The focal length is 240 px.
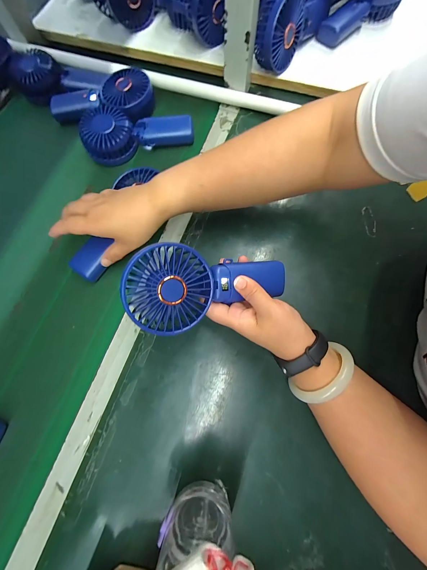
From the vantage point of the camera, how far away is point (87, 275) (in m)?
0.329

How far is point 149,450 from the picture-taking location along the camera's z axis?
0.941ft

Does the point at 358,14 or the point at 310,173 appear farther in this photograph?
the point at 358,14

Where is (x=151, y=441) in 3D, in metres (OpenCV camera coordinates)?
(-0.074, 0.189, 0.288)

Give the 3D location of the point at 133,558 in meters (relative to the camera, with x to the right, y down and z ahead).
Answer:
(-0.085, 0.291, 0.255)

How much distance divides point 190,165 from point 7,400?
0.376 meters

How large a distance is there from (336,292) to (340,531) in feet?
0.879

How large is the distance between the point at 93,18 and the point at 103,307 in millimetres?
585

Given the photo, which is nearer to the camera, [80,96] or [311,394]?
[311,394]

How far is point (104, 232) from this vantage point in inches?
11.53

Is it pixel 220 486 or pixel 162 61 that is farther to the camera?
pixel 162 61

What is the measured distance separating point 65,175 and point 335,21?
1.761 feet

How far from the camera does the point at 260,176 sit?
269 millimetres

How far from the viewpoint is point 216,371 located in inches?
12.09

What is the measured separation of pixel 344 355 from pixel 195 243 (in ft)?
0.782

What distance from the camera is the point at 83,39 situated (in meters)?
0.463

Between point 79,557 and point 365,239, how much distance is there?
0.525 meters

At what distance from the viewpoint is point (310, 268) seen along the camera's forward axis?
0.344 m

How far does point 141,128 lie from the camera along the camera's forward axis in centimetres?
39.6

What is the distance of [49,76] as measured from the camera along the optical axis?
0.426m

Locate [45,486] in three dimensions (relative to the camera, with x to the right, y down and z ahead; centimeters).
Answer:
(-19.4, 23.2, 27.6)
